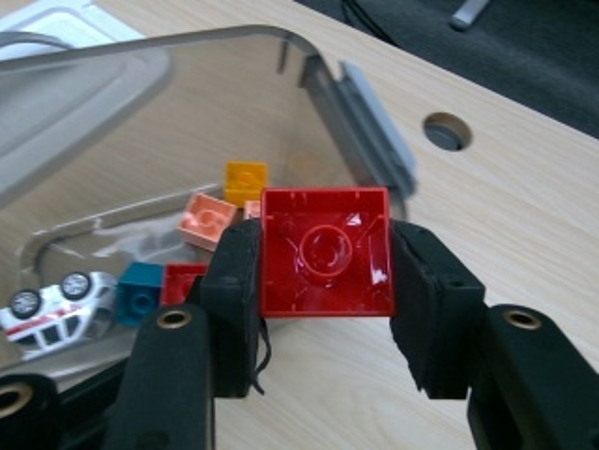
### Tell me how far into the scene the red brick @ column 324, row 254 sits, measured from the camera.
I'd say 10.0 centimetres.

### How far away does the point at column 551, row 254 sit from the point where this was shot?
Approximately 34.0 centimetres.

### From where this photo was taken, how far away is the overturned toy car @ column 53, row 306?
Roughly 22.8 centimetres from the viewpoint.

### Which is nearer to us in this shot, the point at column 311, row 194 or the point at column 40, row 214?
Should be the point at column 311, row 194.

### For this image, is the camera closer to the point at column 21, row 137 or not, when compared with the point at column 118, row 27?
Yes.

### Let me know the depth of the point at column 435, row 317.
7.4 centimetres, roughly.

### If you measured straight from the point at column 551, row 254 to the red brick @ column 324, row 254 with a ruler, what would you get?
About 31.4 centimetres, straight-line.

### How far does the camera sit from the point at column 309, row 357?
Maybe 27.5 centimetres.

